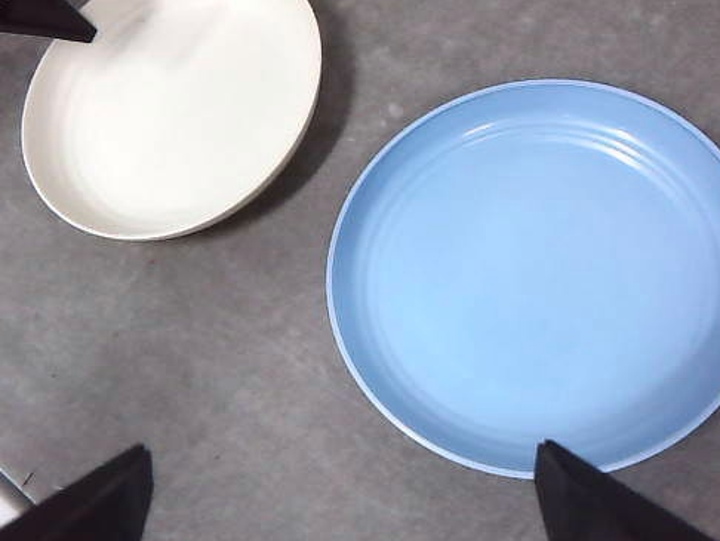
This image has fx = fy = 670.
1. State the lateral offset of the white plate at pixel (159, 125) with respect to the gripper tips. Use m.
left by 0.118
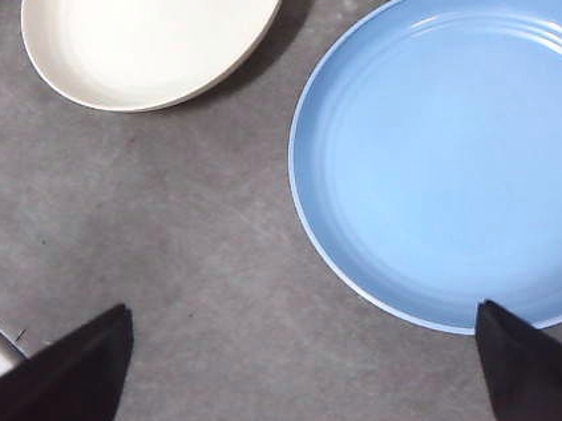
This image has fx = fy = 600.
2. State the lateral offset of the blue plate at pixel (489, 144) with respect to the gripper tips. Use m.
right by 0.103
